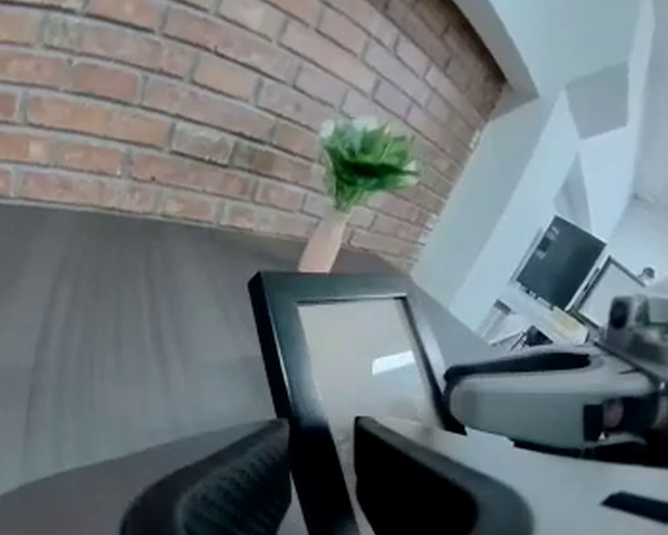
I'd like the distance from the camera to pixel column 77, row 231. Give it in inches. ~13.6 inches.
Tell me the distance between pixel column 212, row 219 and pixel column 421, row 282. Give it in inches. ~29.7 inches.
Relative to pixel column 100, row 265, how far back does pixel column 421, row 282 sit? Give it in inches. ~28.5 inches.
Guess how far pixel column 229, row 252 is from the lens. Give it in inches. ~19.4 inches.
